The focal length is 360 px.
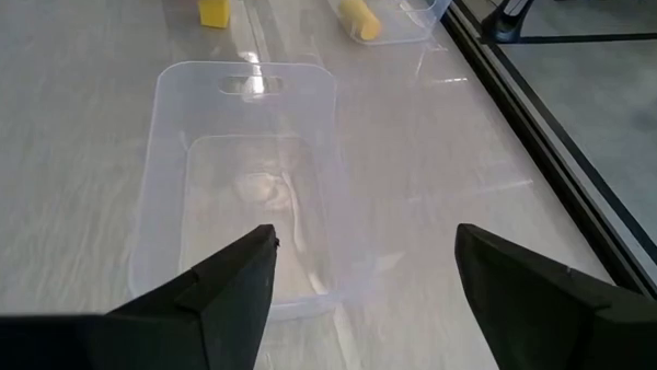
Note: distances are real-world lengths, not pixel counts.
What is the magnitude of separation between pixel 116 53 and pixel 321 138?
248 mm

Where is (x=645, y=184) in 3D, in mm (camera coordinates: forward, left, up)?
(1733, -1566, 3)

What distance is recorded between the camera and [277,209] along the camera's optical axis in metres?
0.313

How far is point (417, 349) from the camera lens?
264 mm

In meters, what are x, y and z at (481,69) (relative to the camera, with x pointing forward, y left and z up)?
(0.457, -0.197, 0.149)

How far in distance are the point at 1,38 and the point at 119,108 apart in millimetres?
166

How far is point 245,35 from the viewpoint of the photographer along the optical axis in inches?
17.41

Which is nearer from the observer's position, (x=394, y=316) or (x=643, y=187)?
(x=394, y=316)

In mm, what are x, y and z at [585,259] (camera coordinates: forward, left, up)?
(330, -241, -70)

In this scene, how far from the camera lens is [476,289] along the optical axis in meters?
0.092

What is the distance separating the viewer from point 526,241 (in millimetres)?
332

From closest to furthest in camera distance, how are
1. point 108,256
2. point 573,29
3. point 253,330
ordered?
point 253,330 < point 108,256 < point 573,29

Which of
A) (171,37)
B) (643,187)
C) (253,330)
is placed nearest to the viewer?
(253,330)

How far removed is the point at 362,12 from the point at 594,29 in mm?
3002

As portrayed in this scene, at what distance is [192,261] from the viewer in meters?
0.277

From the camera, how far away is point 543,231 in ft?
1.121

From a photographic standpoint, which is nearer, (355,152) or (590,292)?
(590,292)

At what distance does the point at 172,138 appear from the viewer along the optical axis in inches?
12.64

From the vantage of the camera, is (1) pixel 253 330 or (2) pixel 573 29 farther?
(2) pixel 573 29

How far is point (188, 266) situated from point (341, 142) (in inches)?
7.32

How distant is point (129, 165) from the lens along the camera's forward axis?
31.5cm

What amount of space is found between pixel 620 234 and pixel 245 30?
46.5cm

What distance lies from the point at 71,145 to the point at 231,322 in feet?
1.078
